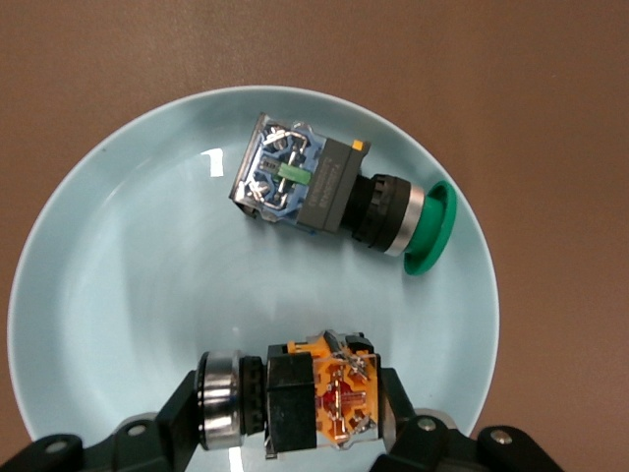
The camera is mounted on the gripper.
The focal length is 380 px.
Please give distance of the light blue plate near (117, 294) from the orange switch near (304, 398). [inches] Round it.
3 in

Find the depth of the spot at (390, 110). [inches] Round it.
7 in

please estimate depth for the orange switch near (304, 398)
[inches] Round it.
5 in

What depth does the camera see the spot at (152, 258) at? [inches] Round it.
6 in

